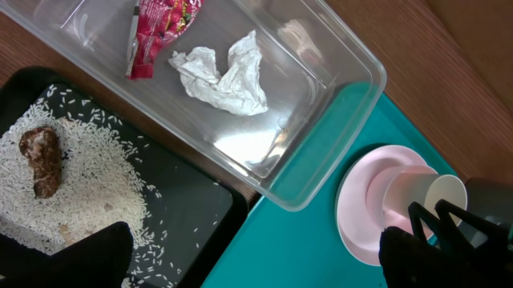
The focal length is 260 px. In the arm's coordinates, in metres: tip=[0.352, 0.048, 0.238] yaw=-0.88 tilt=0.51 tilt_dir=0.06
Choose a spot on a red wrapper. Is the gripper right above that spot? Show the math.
Red wrapper: pixel (164, 17)
Where the gripper would land: (196, 161)
Offset right in the picture: about -0.036 m
Offset up in the picture: about 0.161 m
Picture right, in the arm's axes = (cos(yaw), sin(yaw)) = (cos(-0.88), sin(-0.88)) = (0.637, -0.771)
Picture up, in the arm's axes = (-sin(yaw), cos(yaw)) = (0.771, 0.637)
Move = offset right * picture right + offset up * picture up = -0.036 * (0.637, -0.771) + 0.161 * (0.771, 0.637) = (0.101, 0.130) m
New position = tip + move = (0.352, 0.048) + (0.101, 0.130) = (0.453, 0.178) m
Length of the move = sqrt(0.101^2 + 0.130^2) = 0.165 m
Lined up (within 0.02 m)? 0.165 >= 0.02, so no
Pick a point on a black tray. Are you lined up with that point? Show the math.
Black tray: pixel (200, 205)
Where the gripper would land: (196, 161)
Offset right in the picture: about 0.005 m
Offset up in the picture: about -0.056 m
Picture right, in the arm's axes = (cos(yaw), sin(yaw)) = (cos(-0.88), sin(-0.88)) = (0.637, -0.771)
Picture up, in the arm's axes = (-sin(yaw), cos(yaw)) = (0.771, 0.637)
Move = offset right * picture right + offset up * picture up = 0.005 * (0.637, -0.771) + (-0.056) * (0.771, 0.637) = (-0.040, -0.040) m
New position = tip + move = (0.352, 0.048) + (-0.040, -0.040) = (0.312, 0.008) m
Length of the move = sqrt((-0.040)^2 + (-0.040)^2) = 0.057 m
Lined up (within 0.02 m)? 0.057 >= 0.02, so no
